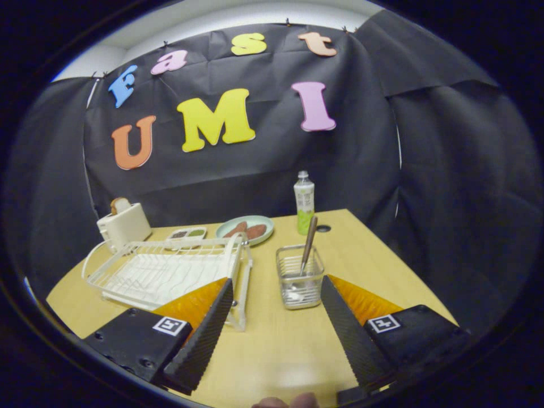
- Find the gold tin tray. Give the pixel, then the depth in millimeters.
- Not found
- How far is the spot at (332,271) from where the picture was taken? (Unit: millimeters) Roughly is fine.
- Roughly 362 mm
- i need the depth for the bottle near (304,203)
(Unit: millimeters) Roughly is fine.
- Roughly 514 mm
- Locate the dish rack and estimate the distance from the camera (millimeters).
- (164,272), 405 mm
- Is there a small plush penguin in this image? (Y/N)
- N
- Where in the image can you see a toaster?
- (124,225)
